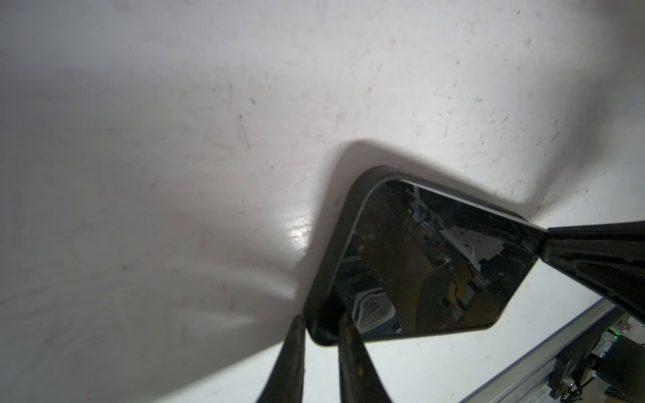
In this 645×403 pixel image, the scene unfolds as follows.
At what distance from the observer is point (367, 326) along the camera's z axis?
104 millimetres

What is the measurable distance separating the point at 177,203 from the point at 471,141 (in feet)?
0.39

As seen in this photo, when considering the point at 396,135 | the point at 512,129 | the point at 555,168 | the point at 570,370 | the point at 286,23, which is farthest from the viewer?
the point at 570,370

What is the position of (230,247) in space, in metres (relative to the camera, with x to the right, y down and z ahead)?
(-0.030, 0.016, 0.075)

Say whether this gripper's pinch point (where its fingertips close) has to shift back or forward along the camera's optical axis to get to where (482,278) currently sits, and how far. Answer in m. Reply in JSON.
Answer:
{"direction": "forward", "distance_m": 0.038}

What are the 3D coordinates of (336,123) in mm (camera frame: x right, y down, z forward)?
(5, -23, 76)

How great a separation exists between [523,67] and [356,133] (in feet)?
0.30

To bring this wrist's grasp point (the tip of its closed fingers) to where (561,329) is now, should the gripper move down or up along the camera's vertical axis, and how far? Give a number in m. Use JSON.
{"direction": "down", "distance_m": 0.094}

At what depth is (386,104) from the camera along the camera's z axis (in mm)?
81

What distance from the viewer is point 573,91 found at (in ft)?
0.42

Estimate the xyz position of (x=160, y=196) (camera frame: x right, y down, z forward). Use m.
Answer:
(-0.044, 0.000, 0.063)

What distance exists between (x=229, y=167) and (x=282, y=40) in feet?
0.12

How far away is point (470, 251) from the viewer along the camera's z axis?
119 mm

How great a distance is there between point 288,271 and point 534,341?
0.29 metres

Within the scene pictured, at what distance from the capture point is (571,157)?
15.1cm

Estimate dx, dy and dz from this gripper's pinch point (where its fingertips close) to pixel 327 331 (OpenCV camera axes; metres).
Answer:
(0.003, 0.002, 0.001)

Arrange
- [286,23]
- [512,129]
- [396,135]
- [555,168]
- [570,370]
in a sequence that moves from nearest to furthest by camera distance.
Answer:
[286,23]
[396,135]
[512,129]
[555,168]
[570,370]

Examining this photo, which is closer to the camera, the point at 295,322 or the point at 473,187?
the point at 295,322

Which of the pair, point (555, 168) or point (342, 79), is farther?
point (555, 168)

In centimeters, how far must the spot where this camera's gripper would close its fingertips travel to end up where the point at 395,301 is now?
3.9

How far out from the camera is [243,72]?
6.1 cm

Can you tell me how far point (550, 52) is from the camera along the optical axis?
0.11m

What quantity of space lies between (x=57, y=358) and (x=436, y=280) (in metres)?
0.14

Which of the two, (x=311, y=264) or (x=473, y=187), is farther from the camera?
(x=473, y=187)

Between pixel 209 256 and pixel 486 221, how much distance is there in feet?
0.42

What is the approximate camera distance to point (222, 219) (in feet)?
0.23

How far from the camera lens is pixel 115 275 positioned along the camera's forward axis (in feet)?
0.21
